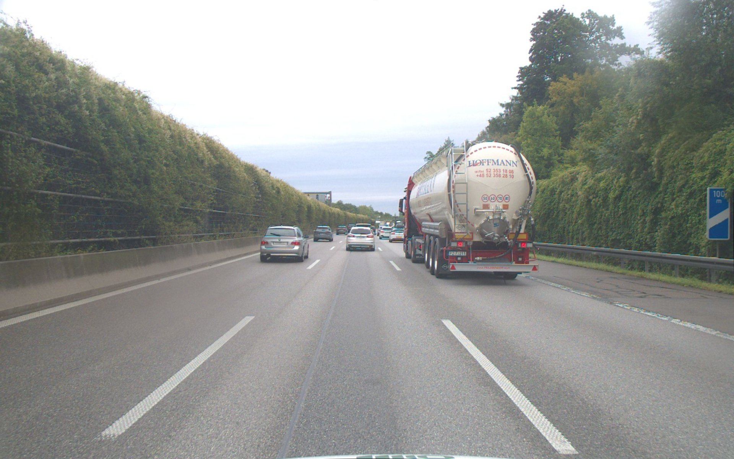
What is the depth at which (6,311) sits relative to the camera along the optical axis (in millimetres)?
9964

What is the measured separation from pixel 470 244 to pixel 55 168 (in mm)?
9849

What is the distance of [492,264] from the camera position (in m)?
15.6

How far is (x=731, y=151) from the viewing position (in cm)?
1881

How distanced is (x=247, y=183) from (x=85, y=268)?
22.5 meters

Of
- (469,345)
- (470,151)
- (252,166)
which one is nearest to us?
(469,345)

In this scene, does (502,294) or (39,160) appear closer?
(39,160)

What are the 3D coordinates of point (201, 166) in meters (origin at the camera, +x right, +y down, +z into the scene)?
(-6.81, -2.26, 24.54)

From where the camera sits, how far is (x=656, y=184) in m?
23.6

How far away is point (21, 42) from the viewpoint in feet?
38.2

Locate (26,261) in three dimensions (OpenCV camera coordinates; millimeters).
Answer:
(-6204, 599, 11060)

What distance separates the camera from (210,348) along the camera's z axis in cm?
767

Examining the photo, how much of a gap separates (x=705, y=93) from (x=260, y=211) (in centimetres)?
2571

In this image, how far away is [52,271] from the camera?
1187 centimetres

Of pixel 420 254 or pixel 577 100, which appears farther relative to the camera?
pixel 577 100

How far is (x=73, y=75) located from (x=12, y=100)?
264 cm

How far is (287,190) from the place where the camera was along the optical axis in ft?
177

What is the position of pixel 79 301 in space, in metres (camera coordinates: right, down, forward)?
(-5.69, 1.40, 11.97)

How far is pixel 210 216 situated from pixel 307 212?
48491 millimetres

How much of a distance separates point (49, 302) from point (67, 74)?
4.83 metres

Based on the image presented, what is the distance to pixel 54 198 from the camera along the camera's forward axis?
43.1 ft

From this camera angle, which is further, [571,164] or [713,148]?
[571,164]

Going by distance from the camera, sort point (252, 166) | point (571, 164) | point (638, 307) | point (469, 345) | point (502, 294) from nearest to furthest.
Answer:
point (469, 345) < point (638, 307) < point (502, 294) < point (571, 164) < point (252, 166)
